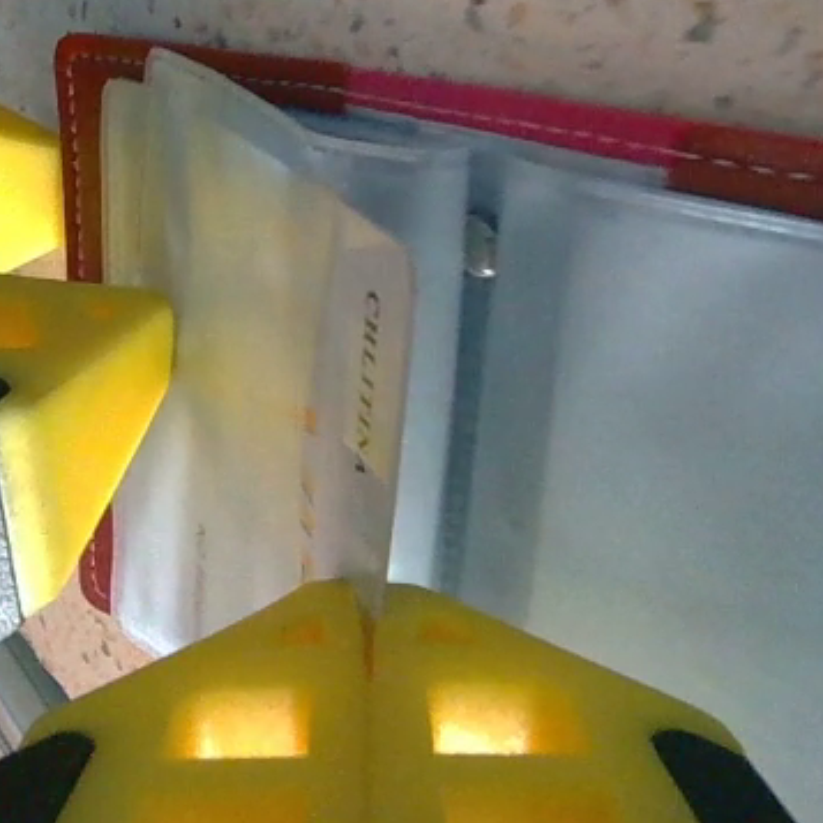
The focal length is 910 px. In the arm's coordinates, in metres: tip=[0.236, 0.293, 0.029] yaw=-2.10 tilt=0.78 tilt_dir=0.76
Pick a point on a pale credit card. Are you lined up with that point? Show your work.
Pale credit card: at (370, 404)
Going straight down, the gripper lands at: (457, 575)
Gap right in the picture: about -0.003 m
Gap up in the picture: about 0.023 m
Picture right, in the arm's axes = (cos(yaw), sin(yaw)) = (cos(-2.10), sin(-2.10)) = (-0.505, -0.863)
Picture up, in the arm's axes = (-sin(yaw), cos(yaw)) = (0.863, -0.505)
Move = gap right * picture right + gap up * picture up = -0.003 * (-0.505, -0.863) + 0.023 * (0.863, -0.505) = (0.021, -0.009) m
New position = tip + move = (0.236, 0.293) + (0.021, -0.009) = (0.257, 0.284) m
Length of the move = sqrt(0.021^2 + (-0.009)^2) = 0.023 m
Lined up (within 0.02 m)? 0.023 >= 0.02, so no
